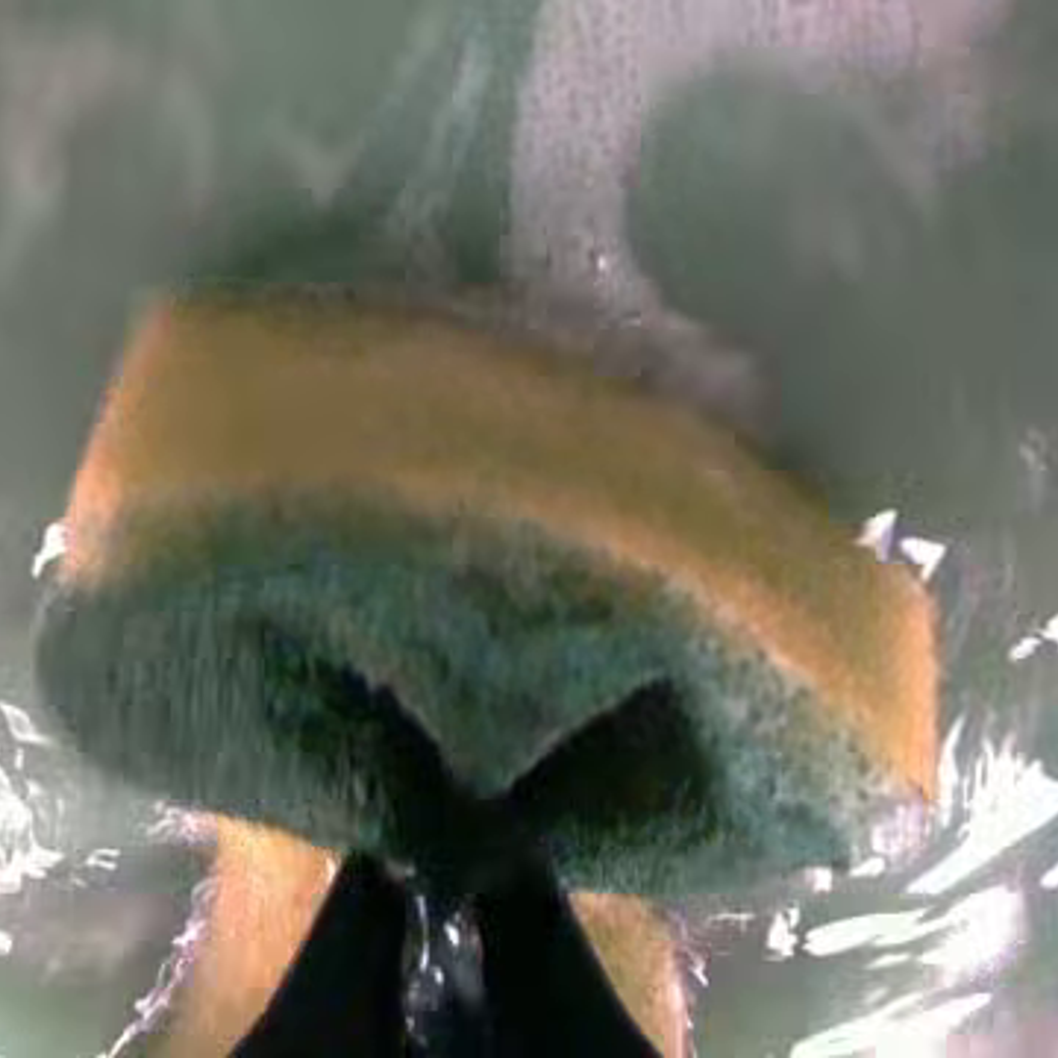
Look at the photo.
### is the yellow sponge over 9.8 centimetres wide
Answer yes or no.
no

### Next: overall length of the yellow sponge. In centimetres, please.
7.7 centimetres

